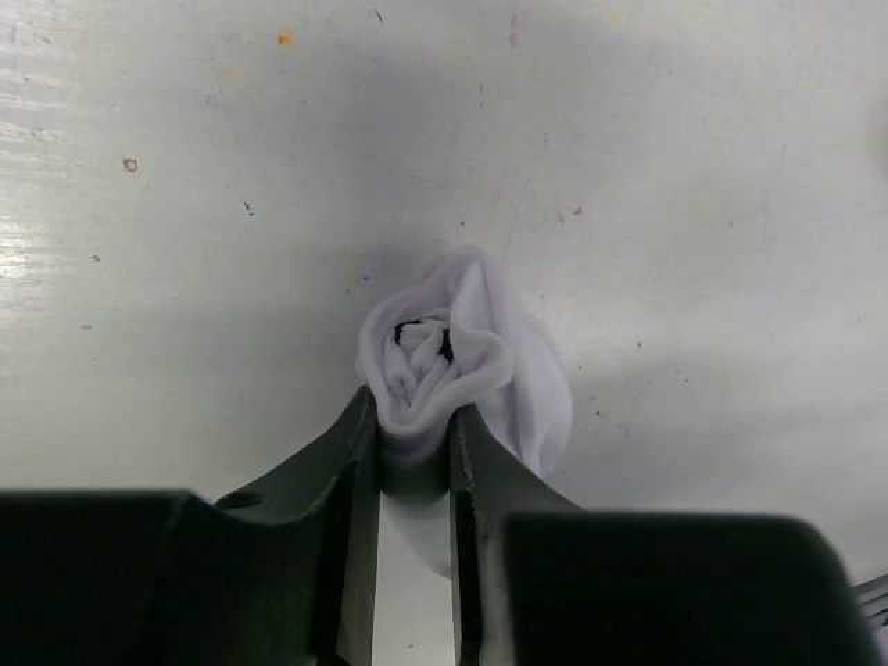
(1) State whether the white sock seen at column 472, row 365 appears left or right of the gripper.
Solution: right
